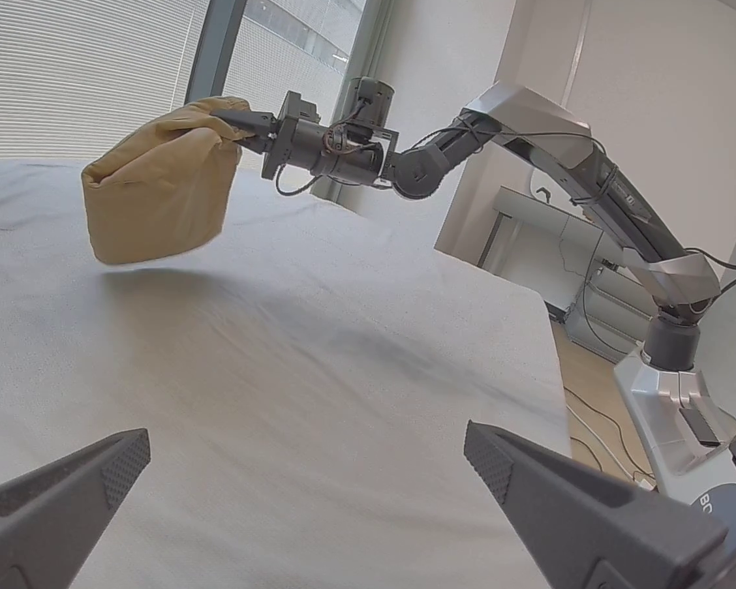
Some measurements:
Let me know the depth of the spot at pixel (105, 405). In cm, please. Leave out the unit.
22.5
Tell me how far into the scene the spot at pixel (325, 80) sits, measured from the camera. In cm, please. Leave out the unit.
185.8
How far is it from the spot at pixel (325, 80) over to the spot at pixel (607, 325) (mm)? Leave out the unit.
2459
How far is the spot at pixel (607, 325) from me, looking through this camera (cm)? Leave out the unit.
213.3
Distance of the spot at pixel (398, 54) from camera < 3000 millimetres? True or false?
True
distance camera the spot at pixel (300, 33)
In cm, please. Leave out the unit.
149.0
